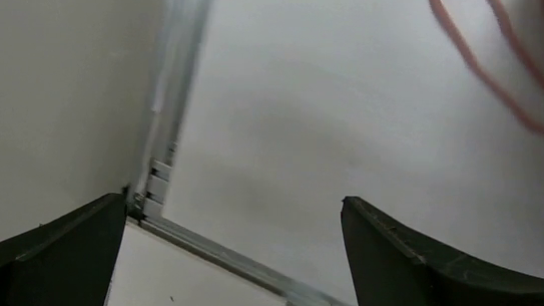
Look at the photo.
how much further forward from the jaw tips to the drawstring at <466, 52>
(Unit: centimetres) Tell me briefly. -> Roughly 15.4 centimeters.
What's the horizontal offset of the drawstring at <466, 52> from the tool tip in this view? (Unit: centimetres) Tell me briefly. -> My estimate is 16.2 centimeters to the right.
